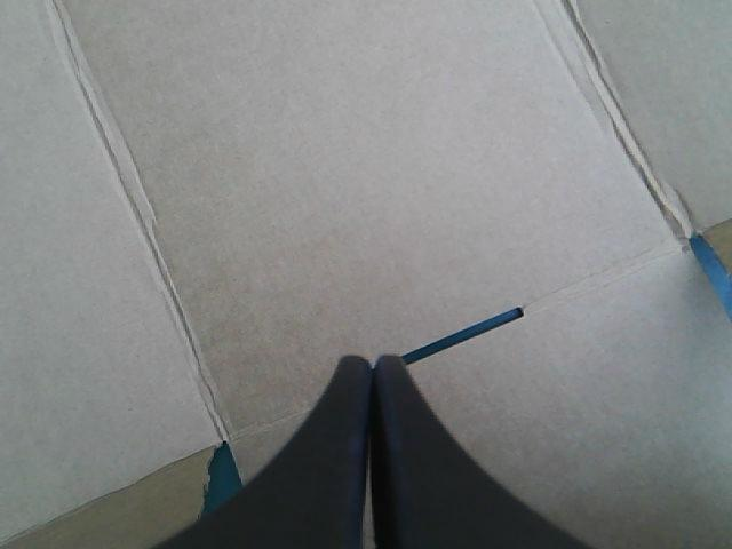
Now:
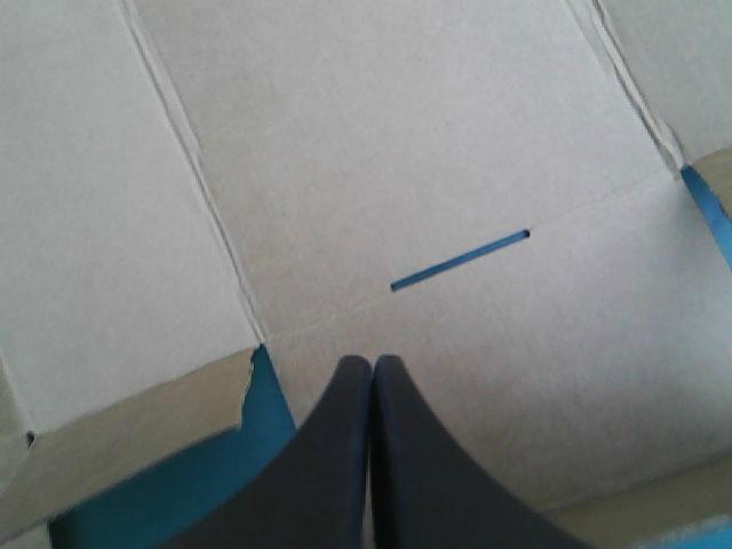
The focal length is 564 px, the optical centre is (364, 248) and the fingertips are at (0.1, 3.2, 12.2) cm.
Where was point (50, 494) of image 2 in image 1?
out of view
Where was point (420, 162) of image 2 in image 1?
[399, 230]
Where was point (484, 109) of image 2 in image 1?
[468, 170]
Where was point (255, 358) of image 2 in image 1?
[217, 459]
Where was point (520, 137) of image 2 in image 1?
[510, 202]
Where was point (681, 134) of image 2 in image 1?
[689, 199]
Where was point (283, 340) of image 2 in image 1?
[248, 437]
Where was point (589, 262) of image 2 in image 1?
[590, 346]
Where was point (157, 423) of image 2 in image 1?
out of view
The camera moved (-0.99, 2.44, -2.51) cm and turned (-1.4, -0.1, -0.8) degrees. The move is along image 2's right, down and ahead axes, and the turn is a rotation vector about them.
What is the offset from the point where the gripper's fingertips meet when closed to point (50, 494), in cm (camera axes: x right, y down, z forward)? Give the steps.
Same point in image 1: out of view, so can't triangulate
Estimated depth ≈ 18.0 cm
Right of the camera = (x − centre x) × depth / focal length = (50 − 364) × 18.0 / 564 = -10.0 cm
Down from the camera = (y − centre y) × depth / focal length = (494 − 248) × 18.0 / 564 = 7.9 cm
Offset = (right, down, depth) − fingertips = (-10.0, 7.9, 18.0) − (0.1, 3.2, 12.2) = (-10.1, 4.7, 5.8) cm
Between the fingers? no
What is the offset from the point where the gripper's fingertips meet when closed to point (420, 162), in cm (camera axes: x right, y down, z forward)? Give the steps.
Same point in image 1: (399, 230)
Lens distortion: small
Corrected for the turn = (399, 230) rotated by (1.4, 0.1, 0.8) degrees = (400, 217)
Shift in y = 217 − 162 = 55 px
Pixels from centre = 217 − 248 = -31 px
Depth = (focal length × move down − pixels from centre × move ahead) / shift = (564 × 2.44 − (-31) × (-2.51)) / 55 = (1376.16 − 77.81) / 55 = 1298.35 / 55 = 23.6 cm
Right of the camera = (x − centre x) × depth / focal length = (420 − 364) × 23.6 / 564 = 2.3 cm
Down from the camera = (y − centre y) × depth / focal length = (162 − 248) × 23.6 / 564 = -3.6 cm
Offset = (right, down, depth) − fingertips = (2.3, -3.6, 23.6) − (0.1, 3.2, 12.2) = (2.2, -6.8, 11.4) cm
Between the fingers? no
